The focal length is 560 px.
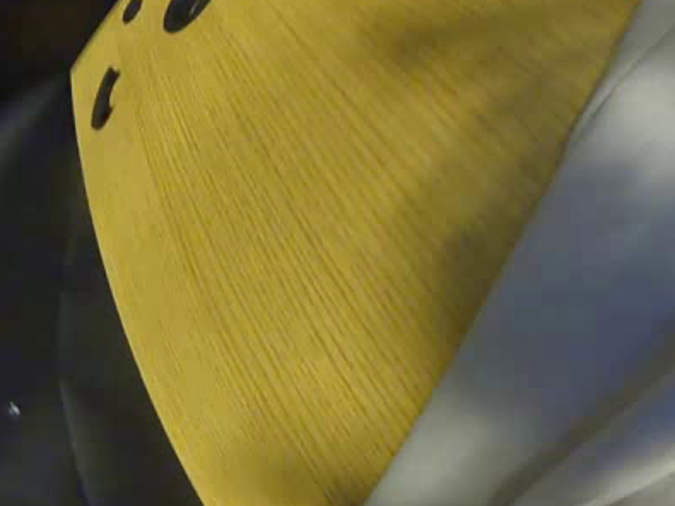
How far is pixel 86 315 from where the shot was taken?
486 mm

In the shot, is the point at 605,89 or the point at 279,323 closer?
the point at 605,89

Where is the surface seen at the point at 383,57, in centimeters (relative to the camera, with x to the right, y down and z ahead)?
(1.2, -7.5, 17.4)

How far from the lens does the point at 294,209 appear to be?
0.625 ft

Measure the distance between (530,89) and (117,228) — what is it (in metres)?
0.24

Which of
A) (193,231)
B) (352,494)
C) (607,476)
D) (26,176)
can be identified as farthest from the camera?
(26,176)

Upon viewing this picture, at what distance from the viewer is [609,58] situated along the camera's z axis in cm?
12.0

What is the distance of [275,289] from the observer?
0.19m

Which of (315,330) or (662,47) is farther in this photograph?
(315,330)

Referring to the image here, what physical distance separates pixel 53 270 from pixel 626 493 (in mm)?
504

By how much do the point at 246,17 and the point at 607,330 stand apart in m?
0.23

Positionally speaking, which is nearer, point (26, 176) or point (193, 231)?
point (193, 231)

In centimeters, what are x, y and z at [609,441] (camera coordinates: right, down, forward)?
(5.6, 4.6, 9.9)

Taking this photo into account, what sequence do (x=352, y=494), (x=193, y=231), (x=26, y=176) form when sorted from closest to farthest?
1. (x=352, y=494)
2. (x=193, y=231)
3. (x=26, y=176)

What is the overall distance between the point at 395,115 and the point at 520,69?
0.04 metres

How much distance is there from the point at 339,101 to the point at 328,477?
142mm

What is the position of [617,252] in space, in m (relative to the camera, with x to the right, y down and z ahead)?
(0.060, -0.001, 0.106)

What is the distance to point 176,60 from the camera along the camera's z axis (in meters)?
0.28

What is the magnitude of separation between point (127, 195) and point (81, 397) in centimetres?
28.8

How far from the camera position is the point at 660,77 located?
101mm

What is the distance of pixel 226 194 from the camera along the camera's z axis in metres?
0.22

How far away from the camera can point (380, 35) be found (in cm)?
17.8

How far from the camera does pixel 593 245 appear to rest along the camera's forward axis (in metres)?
0.11
